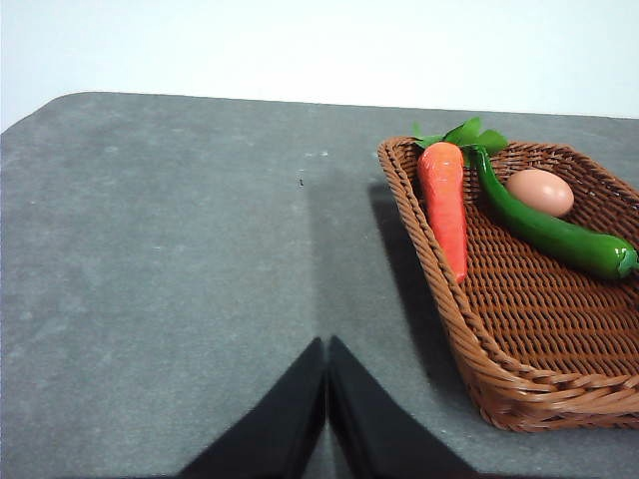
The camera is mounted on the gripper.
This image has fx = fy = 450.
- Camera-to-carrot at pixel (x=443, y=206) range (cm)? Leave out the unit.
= 35.1
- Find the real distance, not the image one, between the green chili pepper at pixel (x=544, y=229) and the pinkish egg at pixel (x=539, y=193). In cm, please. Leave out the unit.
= 4.8
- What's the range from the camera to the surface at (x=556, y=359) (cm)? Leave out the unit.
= 27.6
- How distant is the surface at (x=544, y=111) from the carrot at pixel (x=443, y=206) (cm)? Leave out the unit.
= 53.8
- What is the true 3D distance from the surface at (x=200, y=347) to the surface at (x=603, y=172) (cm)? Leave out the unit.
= 36.0
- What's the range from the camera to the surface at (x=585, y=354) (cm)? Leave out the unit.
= 28.1
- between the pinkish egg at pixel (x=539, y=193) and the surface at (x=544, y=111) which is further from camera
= surface at (x=544, y=111)
